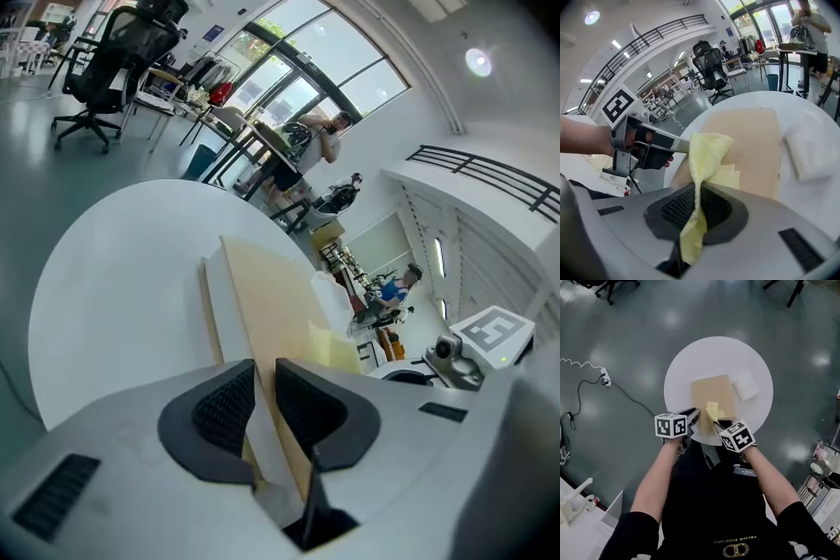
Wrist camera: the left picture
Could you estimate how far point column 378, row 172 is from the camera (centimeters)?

Estimated at 332.3 centimeters.

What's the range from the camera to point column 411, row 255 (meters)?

It's roughly 4.607 meters from the lens.

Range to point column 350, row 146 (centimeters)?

303.4 centimeters, roughly.

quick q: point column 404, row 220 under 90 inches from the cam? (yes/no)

No

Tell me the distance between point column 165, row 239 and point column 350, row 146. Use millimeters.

Looks like 4486 millimeters.

